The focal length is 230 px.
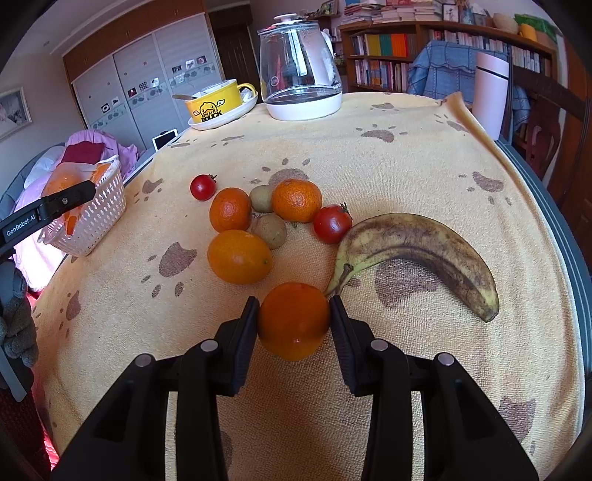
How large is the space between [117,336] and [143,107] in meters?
3.831

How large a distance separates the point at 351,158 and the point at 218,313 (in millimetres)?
209

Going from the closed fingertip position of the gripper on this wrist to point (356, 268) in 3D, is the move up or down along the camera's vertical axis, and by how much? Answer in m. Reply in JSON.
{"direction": "up", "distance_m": 0.021}

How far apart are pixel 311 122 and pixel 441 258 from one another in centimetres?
31.2

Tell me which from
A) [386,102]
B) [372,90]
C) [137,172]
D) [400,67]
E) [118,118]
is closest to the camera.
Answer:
[386,102]

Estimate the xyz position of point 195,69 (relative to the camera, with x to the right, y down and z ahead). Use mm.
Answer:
(-1466, -2610, 2417)

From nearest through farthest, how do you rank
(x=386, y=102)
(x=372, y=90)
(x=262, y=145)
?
(x=262, y=145)
(x=386, y=102)
(x=372, y=90)

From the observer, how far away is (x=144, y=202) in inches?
10.95

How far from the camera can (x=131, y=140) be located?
2.653 m

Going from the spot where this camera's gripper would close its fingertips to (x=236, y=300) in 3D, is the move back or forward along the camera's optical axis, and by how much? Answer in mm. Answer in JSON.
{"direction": "forward", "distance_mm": 21}

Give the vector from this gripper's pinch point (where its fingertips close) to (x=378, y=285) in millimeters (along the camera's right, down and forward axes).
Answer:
(53, -9, 9)

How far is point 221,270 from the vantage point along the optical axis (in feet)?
0.470

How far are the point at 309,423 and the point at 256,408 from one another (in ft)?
0.097

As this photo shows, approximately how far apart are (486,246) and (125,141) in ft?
13.423

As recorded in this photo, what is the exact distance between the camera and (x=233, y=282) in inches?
5.70

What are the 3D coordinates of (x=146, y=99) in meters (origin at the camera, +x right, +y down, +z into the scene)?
(-2.249, -2.193, 2.397)

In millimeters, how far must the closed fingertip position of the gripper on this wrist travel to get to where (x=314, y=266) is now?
38

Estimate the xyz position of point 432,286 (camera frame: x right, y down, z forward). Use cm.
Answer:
(9.2, 2.8, 12.9)

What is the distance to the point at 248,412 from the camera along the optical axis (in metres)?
0.098

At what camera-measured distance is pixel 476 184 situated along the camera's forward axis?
18.3cm

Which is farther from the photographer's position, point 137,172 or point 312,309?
point 137,172

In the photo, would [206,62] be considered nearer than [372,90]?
No

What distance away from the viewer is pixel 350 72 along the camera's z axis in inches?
57.67

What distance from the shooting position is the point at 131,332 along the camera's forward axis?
14.1 centimetres

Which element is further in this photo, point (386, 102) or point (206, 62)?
point (206, 62)

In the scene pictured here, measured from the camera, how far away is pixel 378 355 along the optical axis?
0.228 ft

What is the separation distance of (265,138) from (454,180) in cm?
25.8
